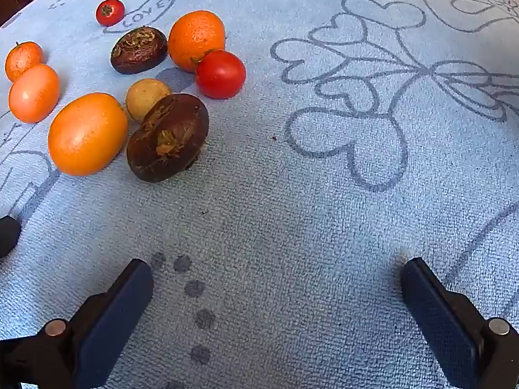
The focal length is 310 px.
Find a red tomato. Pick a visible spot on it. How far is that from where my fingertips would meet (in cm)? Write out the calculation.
Where the fingertips would meet: at (275, 261), depth ≈ 12.9 cm
Red tomato: at (219, 73), depth ≈ 15.6 cm
Forward = object depth - fingertip depth = 15.6 - 12.9 = 2.7 cm
Right of the fingertips ≈ -3.0 cm
Down from the fingertips ≈ -9.1 cm
Straight-line distance = √(forward² + right² + down²) = √(2.7² + (-3.0)² + (-9.1)²) = 10.0 cm
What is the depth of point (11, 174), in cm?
14.1
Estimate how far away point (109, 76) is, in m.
0.190
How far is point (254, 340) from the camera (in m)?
0.096
